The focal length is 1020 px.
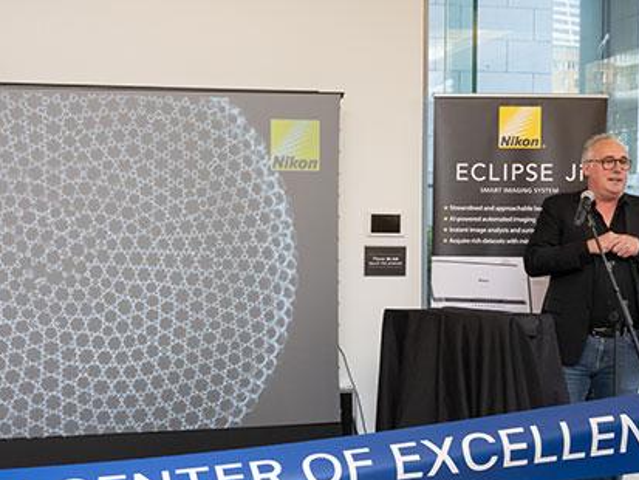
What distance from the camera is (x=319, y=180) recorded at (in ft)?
14.4

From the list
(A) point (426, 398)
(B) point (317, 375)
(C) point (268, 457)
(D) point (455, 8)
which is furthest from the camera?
(D) point (455, 8)

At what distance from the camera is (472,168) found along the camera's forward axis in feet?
15.3

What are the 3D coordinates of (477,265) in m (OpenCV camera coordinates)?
(0.71, 0.12, 4.66)

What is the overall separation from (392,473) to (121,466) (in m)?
0.79

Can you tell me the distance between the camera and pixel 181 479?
2825mm

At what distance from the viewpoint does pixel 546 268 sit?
404 centimetres

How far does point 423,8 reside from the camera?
476 cm

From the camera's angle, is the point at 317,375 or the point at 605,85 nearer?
the point at 317,375

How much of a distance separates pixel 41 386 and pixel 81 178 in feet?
2.81

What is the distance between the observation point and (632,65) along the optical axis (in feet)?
18.4

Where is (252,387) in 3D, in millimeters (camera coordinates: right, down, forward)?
(-283, 628, 4292)

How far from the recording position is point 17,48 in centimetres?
419

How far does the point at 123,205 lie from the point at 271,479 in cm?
164

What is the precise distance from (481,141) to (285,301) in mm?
1176

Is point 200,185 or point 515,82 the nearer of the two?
point 200,185

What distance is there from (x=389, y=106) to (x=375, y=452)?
2.11m

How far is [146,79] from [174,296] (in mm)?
949

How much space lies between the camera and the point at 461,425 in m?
3.11

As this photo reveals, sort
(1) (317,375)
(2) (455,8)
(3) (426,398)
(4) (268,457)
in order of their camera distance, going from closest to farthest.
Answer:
(4) (268,457), (3) (426,398), (1) (317,375), (2) (455,8)

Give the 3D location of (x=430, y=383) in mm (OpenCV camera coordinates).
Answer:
(400, 517, 3694)

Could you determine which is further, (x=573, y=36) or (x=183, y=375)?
(x=573, y=36)

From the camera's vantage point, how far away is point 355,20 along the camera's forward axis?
466cm
